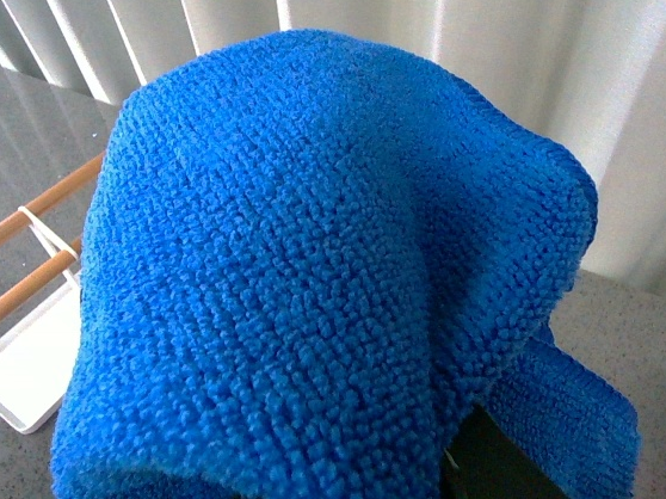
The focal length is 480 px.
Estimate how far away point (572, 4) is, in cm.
38.3
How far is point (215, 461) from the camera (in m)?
0.055
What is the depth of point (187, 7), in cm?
54.1
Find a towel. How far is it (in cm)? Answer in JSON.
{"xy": [334, 251], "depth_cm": 6.6}
